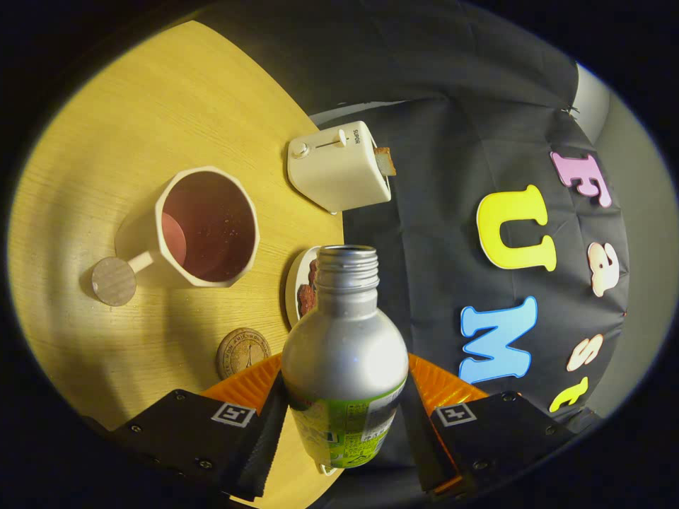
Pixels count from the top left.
How far does the uncapped bottle at (344, 339) lie from the point of view of this shot? No need to be exact. Use a full sentence.
Answer:
The uncapped bottle at (344, 339) lies at roughly 9 cm from the camera.
How far does the spot at pixel (515, 199) lie from the point of view of this shot? No need to be exact. Use a full sentence.
Answer:
In camera coordinates, the spot at pixel (515, 199) has a depth of 62 cm.
Check the photo: how much farther is the spot at pixel (235, 107) than the spot at pixel (187, 326)? No need to be exact. Use a full sentence.
Answer:
Relative to the spot at pixel (187, 326), the spot at pixel (235, 107) is further back by 11 cm.
The spot at pixel (172, 310) — depth? No need to be exact. Use a full sentence.
Answer:
Judging by eye, the spot at pixel (172, 310) is 15 cm from the camera.
Quick one: depth of the spot at pixel (455, 322)? No need to be exact. Use a full sentence.
Answer:
The range from the camera to the spot at pixel (455, 322) is 64 cm.
